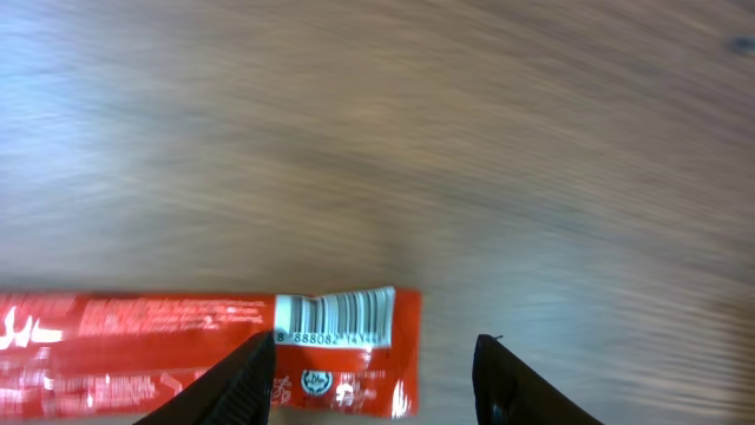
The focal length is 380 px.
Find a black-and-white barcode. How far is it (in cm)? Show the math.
Pixel: (336, 320)
Edge pixels: (274, 321), (391, 316)
Apparent size = √((391 − 274)² + (321 − 316)²) = 117 px
Actual size ≈ 3.0 cm
Distance from the camera = focal length × actual size ÷ apparent size = 380 × 3.0 ÷ 117 = 9.7 cm
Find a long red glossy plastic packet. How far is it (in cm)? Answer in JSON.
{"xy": [106, 352], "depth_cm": 8.7}
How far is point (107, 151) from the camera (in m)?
0.10
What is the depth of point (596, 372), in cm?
12.9
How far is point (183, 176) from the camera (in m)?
0.10
